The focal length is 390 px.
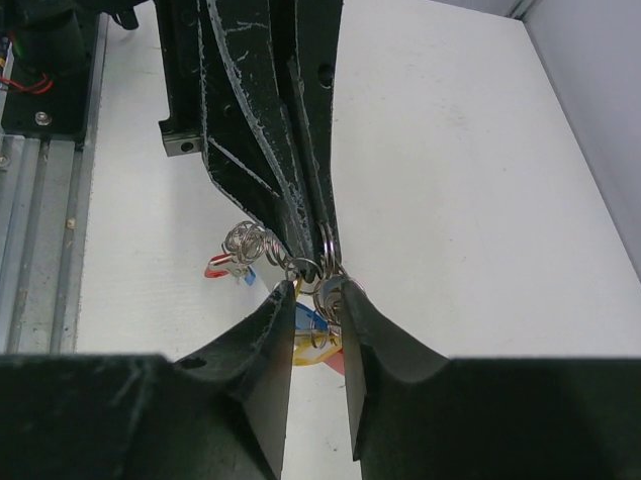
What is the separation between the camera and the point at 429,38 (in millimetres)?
646

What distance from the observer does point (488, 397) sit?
3.2cm

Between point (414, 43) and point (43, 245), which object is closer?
point (43, 245)

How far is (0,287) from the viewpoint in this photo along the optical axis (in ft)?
1.069

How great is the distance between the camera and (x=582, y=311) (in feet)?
1.641

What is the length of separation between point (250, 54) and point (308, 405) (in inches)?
12.13

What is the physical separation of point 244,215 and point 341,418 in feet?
0.729

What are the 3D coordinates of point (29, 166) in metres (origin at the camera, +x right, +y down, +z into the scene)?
(-0.277, -0.070, 0.373)

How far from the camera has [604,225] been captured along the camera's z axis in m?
0.582

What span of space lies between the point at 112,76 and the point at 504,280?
518 millimetres

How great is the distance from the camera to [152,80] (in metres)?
0.452

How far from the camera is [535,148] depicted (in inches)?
24.04

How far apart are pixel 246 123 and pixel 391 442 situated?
148mm

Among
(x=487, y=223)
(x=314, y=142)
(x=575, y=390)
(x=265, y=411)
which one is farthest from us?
(x=487, y=223)

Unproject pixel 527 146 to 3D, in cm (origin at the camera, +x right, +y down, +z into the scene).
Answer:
(32.1, -14.6, 60.6)

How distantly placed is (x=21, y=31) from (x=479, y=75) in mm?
613

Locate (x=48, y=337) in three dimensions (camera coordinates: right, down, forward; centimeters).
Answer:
(-22.5, 8.0, 32.1)

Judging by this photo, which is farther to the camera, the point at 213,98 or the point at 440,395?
the point at 213,98

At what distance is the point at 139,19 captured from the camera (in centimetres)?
48.3

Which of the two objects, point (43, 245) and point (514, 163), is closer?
point (43, 245)

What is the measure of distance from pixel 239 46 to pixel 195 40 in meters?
0.028

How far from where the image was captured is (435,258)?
466 mm

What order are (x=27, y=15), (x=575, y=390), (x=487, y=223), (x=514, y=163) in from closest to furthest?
1. (x=575, y=390)
2. (x=27, y=15)
3. (x=487, y=223)
4. (x=514, y=163)
